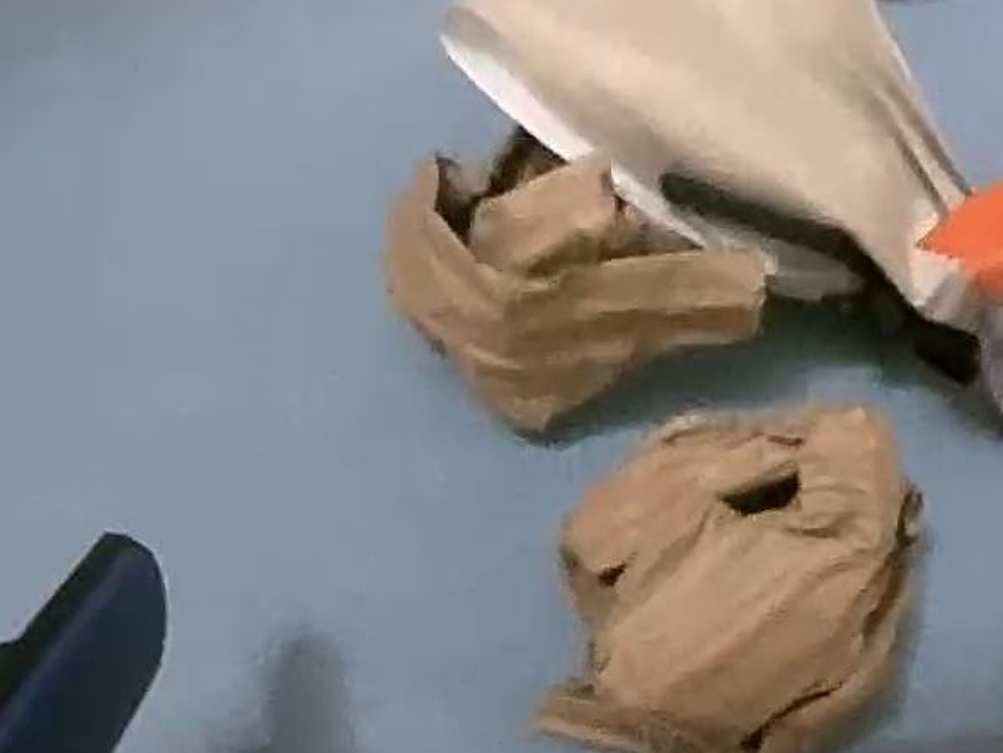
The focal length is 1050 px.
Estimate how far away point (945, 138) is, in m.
0.205
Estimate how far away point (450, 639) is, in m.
0.139
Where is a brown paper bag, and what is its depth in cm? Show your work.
Location: (521, 268)
Endpoints: (398, 203), (660, 355)
Span in pixels = sqrt((660 - 398)**2 + (355 - 203)**2) = 303 px
True span ~ 4.3 cm
Distance = focal length * true span / span in pixels = 1050 * 4.3 / 303 = 14.9 cm
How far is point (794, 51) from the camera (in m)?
0.154
